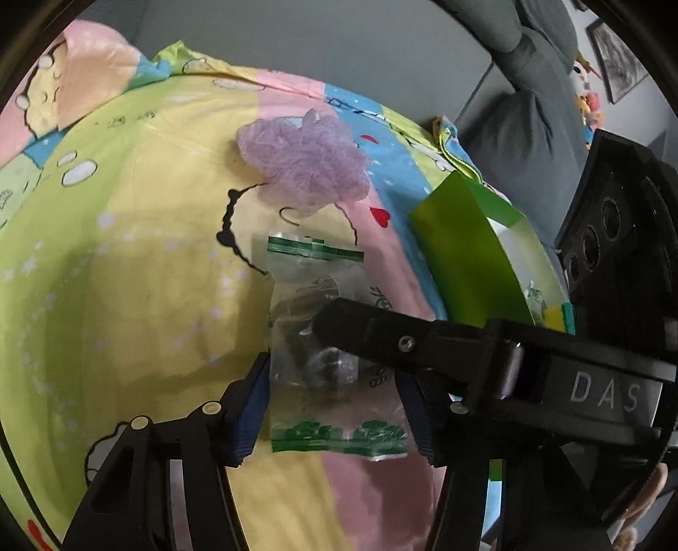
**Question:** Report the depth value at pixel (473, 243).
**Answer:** 0.189 m

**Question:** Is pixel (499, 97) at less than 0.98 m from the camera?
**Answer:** yes

